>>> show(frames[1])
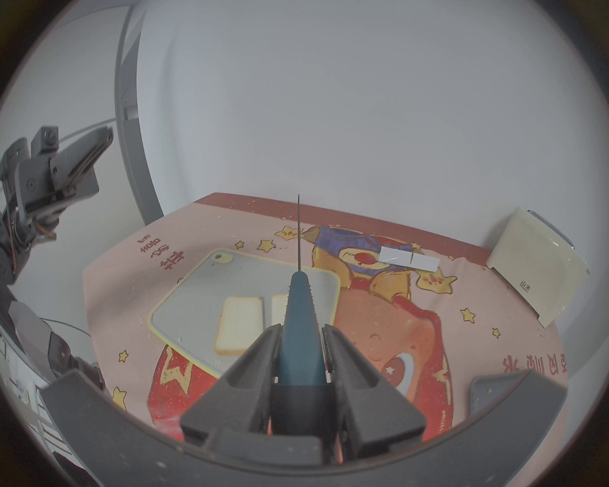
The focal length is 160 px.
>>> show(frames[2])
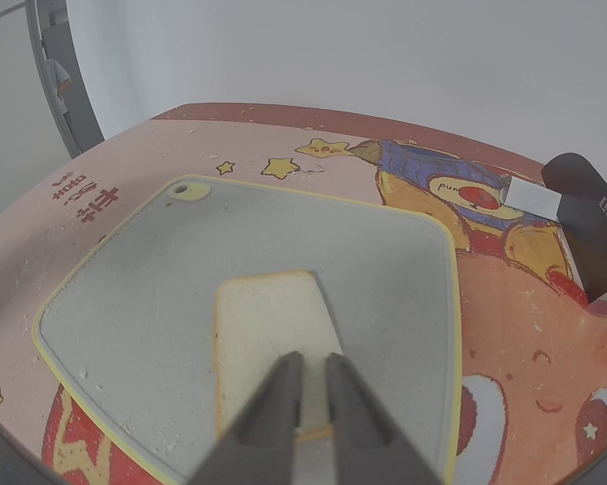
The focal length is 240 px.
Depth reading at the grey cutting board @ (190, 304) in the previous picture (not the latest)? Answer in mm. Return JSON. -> {"value_mm": 211}
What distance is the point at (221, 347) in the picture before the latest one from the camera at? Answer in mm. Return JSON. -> {"value_mm": 160}
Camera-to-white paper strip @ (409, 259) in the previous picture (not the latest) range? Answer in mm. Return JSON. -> {"value_mm": 270}
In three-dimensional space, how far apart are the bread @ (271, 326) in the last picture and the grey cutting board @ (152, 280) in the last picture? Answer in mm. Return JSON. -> {"value_mm": 89}
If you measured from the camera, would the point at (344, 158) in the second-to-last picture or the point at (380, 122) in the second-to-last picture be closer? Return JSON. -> {"value": "point at (380, 122) in the second-to-last picture"}
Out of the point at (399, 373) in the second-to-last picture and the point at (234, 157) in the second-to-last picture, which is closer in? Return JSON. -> {"value": "point at (399, 373) in the second-to-last picture"}
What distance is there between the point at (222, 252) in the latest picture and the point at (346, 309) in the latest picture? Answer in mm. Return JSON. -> {"value_mm": 86}
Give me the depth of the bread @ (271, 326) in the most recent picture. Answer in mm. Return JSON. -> {"value_mm": 104}
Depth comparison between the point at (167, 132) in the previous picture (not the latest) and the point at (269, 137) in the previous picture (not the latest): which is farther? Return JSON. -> {"value": "point at (167, 132) in the previous picture (not the latest)"}
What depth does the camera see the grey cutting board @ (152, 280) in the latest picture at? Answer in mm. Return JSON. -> {"value_mm": 137}
